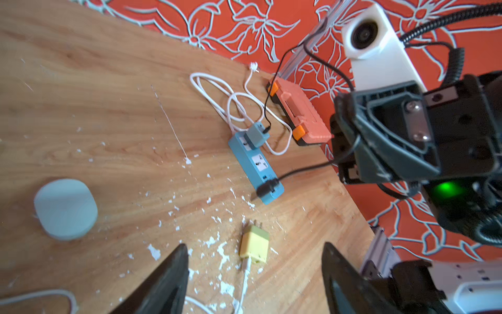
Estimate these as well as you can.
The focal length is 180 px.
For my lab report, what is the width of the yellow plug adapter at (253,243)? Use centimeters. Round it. 5 cm
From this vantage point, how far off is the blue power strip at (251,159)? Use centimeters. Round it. 38 cm
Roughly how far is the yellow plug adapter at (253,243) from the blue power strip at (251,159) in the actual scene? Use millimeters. 155 mm
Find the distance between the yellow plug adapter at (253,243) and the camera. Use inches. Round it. 11 in
